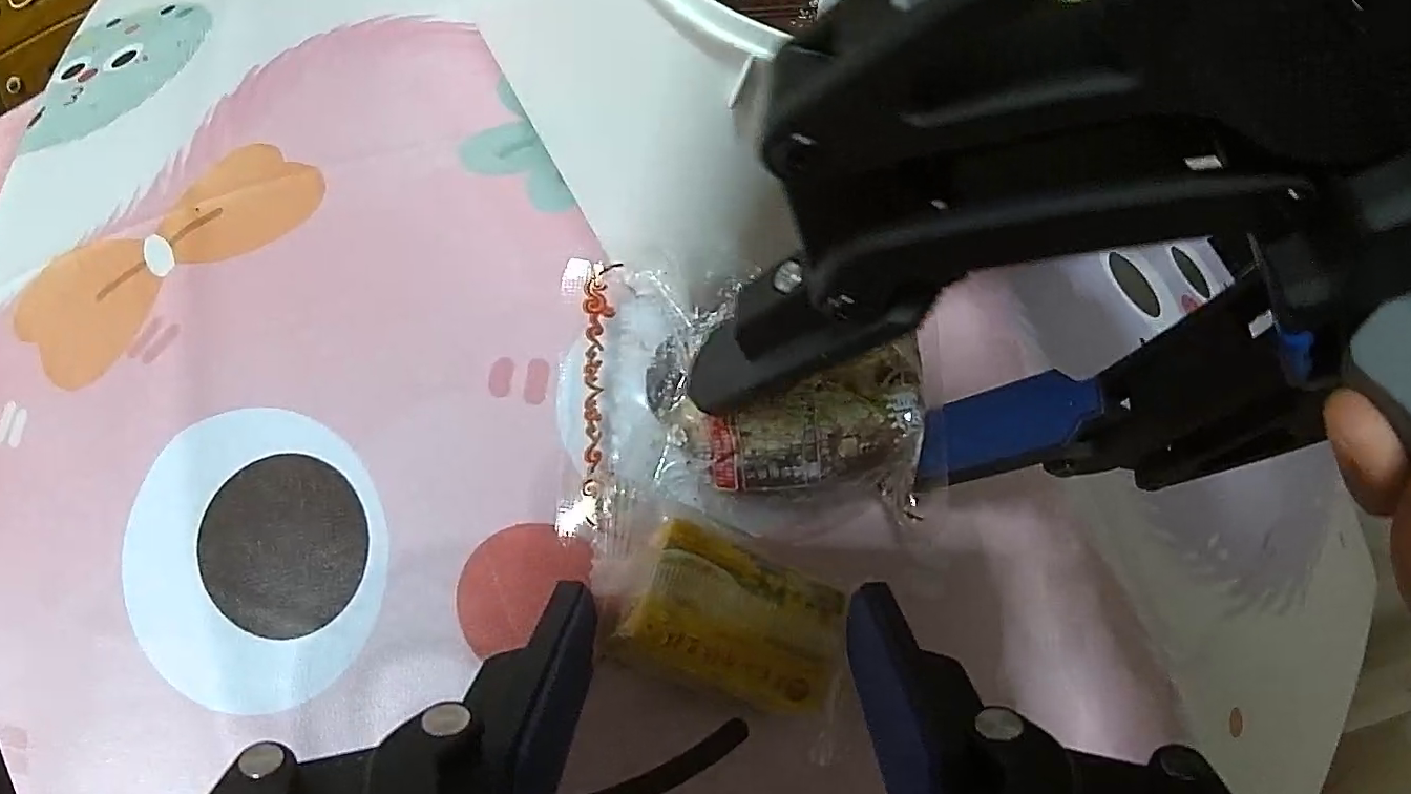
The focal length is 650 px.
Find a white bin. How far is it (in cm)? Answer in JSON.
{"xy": [626, 68], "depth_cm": 12.1}
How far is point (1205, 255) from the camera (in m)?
0.350
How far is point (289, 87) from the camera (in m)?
0.171
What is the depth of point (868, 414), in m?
0.137
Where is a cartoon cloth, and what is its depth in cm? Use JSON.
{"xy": [230, 325], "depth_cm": 13.0}
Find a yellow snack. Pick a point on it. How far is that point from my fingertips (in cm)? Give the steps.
Where the fingertips would meet: at (712, 605), depth ≈ 13.1 cm
Yellow snack: at (719, 618), depth ≈ 11.7 cm
Ahead = object depth - fingertip depth = 11.7 - 13.1 = -1.4 cm
Right of the fingertips ≈ 0.1 cm
Down from the fingertips ≈ -0.1 cm
Straight-line distance = √(ahead² + right² + down²) = √((-1.4)² + 0.1² + (-0.1)²) = 1.4 cm
